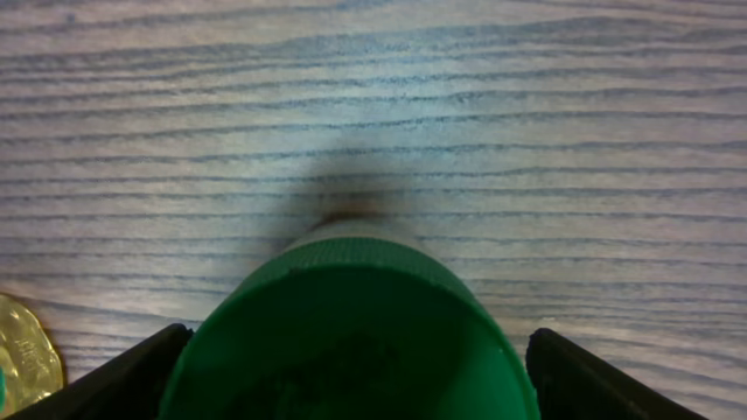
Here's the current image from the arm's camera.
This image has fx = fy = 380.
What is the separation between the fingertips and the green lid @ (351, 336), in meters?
roughly 0.037 m
